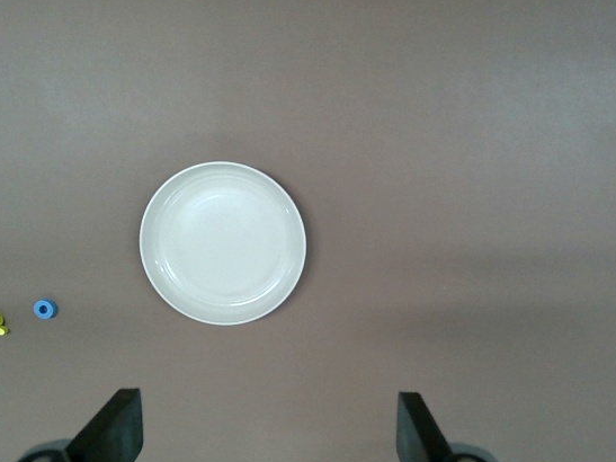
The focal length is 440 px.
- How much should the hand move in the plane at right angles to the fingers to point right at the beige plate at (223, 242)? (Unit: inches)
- left: 3.3 in / up: 0.6 in
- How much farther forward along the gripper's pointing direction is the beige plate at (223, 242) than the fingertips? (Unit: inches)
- about 15.1 in
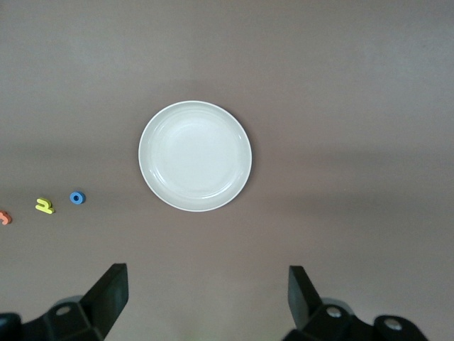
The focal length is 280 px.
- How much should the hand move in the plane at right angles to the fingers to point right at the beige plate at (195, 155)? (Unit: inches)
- left: 1.8 in / up: 1.9 in
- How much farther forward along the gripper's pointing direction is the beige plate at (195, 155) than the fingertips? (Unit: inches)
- about 13.7 in
